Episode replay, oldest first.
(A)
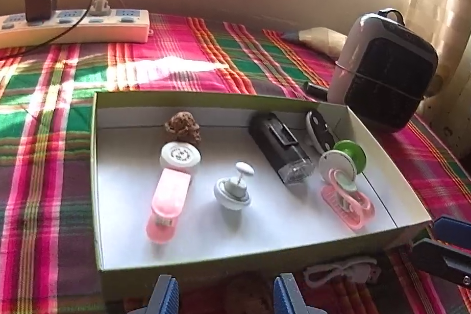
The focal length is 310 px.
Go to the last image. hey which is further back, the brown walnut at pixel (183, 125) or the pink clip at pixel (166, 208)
The brown walnut.

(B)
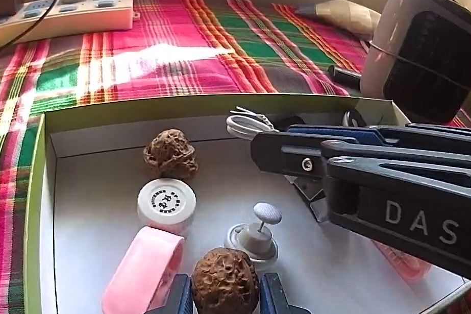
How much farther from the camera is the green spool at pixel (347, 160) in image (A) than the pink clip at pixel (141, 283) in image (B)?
4.9 in.

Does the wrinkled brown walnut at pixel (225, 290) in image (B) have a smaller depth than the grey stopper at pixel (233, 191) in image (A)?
Yes.

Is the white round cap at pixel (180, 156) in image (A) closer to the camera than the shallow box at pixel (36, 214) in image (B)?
No.

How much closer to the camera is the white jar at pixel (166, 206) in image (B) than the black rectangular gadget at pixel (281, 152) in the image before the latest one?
4.1 in.

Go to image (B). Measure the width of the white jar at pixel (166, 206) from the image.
1.0 in.

